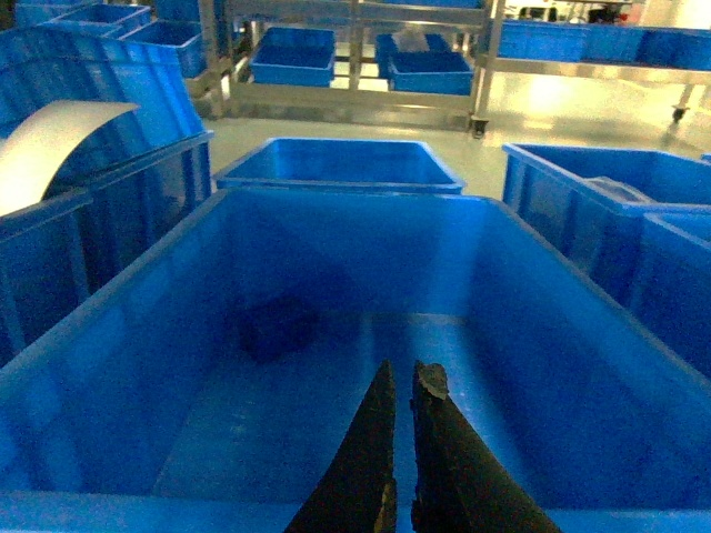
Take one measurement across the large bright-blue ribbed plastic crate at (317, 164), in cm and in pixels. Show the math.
Real span ≈ 31.6 cm
Endpoints: (234, 162), (448, 168)
Span in the image = sqrt((448 - 234)^2 + (168 - 162)^2) = 214 px
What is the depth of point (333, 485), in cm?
6.5
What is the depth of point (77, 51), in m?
0.54
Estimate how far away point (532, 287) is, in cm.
38.3
